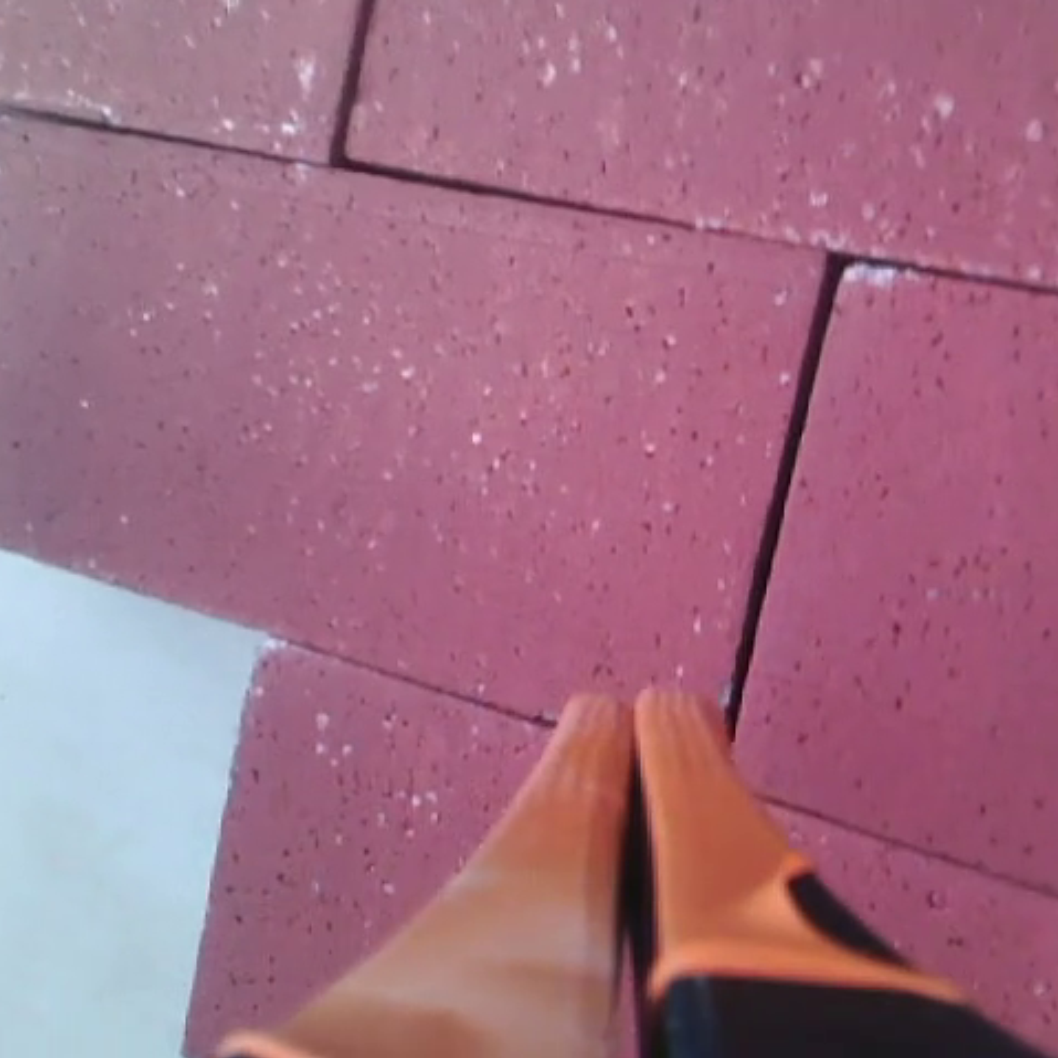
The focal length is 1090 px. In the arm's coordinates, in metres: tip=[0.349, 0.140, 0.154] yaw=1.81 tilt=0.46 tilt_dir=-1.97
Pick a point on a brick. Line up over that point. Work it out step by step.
Brick: at (449, 440)
Spot straight below the gripper: (840, 592)
Error right in the picture ≈ -0.095 m
Error up in the picture ≈ 0.029 m
Picture right, in the arm's axes = (cos(yaw), sin(yaw)) = (cos(1.81), sin(1.81)) = (-0.237, 0.972)
Picture up, in the arm's axes = (-sin(yaw), cos(yaw)) = (-0.972, -0.237)
Move = error right × picture right + error up × picture up = -0.095 × (-0.237, 0.972) + 0.029 × (-0.972, -0.237) = (-0.006, -0.099) m
Goal = tip + move = (0.349, 0.140) + (-0.006, -0.099) = (0.343, 0.041) m
Length of the move = √((-0.006)² + (-0.099)²) = 0.099 m
Already lined up (within 0.02 m)? 0.099 ≥ 0.02, so no
